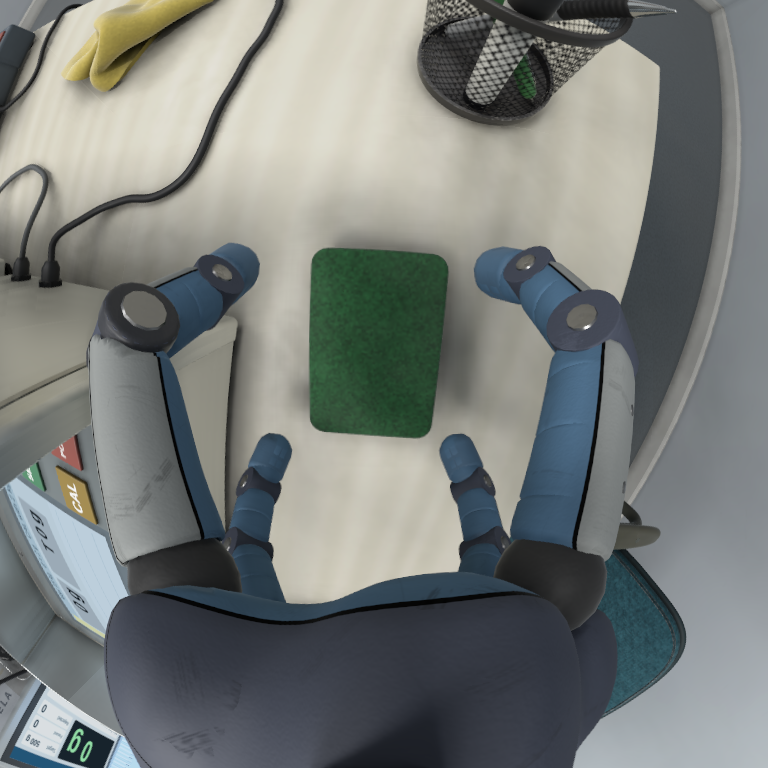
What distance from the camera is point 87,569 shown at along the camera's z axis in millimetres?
160

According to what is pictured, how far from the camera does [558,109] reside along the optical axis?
0.469 feet

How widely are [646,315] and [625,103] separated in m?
1.007

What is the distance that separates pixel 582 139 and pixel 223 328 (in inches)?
9.50

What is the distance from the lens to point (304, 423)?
0.214m

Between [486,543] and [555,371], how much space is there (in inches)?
3.45

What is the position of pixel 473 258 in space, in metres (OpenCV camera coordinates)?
(0.050, -0.070, 0.178)

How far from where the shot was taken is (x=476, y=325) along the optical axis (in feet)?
0.626

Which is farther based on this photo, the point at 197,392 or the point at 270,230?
the point at 270,230

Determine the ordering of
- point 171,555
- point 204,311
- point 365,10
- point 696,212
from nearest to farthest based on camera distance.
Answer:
point 171,555
point 204,311
point 365,10
point 696,212

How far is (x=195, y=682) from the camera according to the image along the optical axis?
23mm

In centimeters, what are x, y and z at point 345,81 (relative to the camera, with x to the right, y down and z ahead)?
(-2.2, -17.5, 14.3)

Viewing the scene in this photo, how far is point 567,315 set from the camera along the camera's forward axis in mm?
65

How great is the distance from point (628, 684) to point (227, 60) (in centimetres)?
84.2

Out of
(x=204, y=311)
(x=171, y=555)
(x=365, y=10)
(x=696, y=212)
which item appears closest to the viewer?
(x=171, y=555)

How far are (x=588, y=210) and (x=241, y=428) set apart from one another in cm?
26.4

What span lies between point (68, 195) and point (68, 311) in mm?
146

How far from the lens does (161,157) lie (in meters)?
0.156

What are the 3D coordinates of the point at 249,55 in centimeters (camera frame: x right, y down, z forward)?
(-8.3, -20.3, 13.0)

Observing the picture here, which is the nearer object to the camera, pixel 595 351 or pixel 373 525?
pixel 595 351

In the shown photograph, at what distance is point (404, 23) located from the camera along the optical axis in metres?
0.126

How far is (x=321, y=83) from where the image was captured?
14.4 cm

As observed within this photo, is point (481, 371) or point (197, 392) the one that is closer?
point (197, 392)
